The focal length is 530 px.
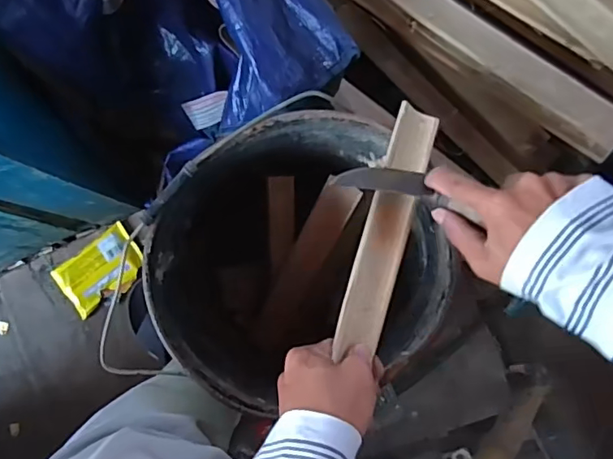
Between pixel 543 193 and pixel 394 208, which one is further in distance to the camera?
pixel 394 208

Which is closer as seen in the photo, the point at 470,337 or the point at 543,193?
the point at 543,193

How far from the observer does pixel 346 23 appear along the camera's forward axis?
74.5 centimetres

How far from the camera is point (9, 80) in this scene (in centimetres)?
59.6

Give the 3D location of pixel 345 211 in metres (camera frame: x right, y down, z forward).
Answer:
(0.047, -0.022, 0.644)

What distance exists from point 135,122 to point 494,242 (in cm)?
56.8

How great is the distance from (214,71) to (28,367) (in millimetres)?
582

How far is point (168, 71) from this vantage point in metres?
0.683

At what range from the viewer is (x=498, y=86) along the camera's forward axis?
0.660 meters

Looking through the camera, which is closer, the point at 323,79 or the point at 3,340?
the point at 323,79

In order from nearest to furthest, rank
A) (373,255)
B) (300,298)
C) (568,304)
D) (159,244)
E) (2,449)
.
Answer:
(568,304) < (373,255) < (159,244) < (300,298) < (2,449)

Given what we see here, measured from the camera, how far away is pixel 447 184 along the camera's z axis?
1.408 feet

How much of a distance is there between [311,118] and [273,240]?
0.786ft

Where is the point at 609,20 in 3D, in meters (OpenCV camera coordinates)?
(0.344, -0.239, 0.627)

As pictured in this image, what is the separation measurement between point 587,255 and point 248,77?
1.289 feet

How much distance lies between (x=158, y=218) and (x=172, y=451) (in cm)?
20.9

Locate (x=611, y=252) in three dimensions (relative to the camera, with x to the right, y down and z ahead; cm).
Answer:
(20.2, 1.5, 36.5)

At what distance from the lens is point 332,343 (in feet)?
1.371

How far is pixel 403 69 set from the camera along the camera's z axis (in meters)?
0.757

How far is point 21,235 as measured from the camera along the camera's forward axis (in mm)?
739

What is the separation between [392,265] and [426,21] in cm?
34.1

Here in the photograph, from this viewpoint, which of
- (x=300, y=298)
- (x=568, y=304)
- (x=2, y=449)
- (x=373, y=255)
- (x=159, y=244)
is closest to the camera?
(x=568, y=304)

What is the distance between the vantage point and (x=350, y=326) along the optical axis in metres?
0.429
